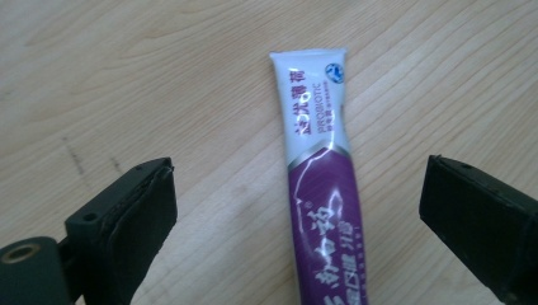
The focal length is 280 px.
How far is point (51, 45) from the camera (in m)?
0.20
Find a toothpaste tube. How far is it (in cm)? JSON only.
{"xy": [308, 69], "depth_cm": 15.6}
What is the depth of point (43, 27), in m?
0.20
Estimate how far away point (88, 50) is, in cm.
19.1
